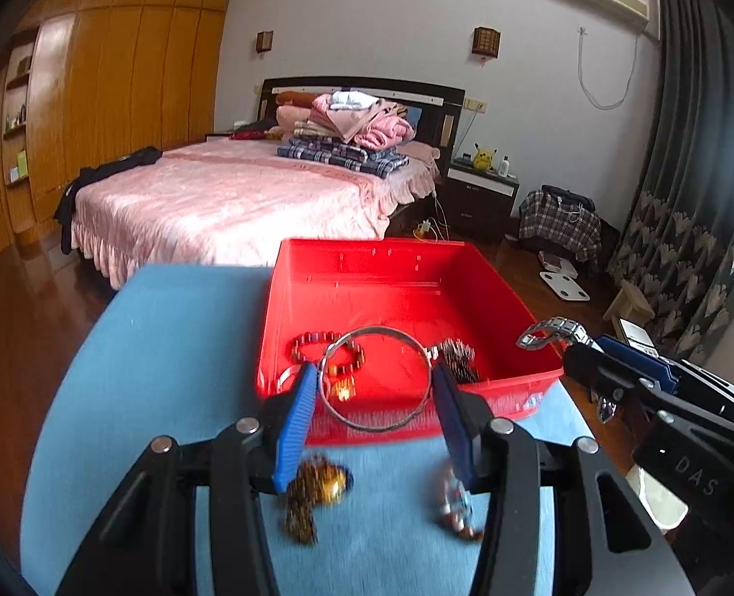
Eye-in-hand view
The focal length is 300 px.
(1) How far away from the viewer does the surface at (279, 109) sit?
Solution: 1.550 m.
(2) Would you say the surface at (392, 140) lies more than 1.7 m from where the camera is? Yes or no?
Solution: No.
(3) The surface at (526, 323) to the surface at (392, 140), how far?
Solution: 1.208 m.
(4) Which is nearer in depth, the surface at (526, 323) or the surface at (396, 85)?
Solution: The surface at (526, 323).
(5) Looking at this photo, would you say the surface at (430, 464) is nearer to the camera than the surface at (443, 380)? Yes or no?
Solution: No.
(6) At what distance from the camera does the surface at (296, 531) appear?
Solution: 0.144 m.
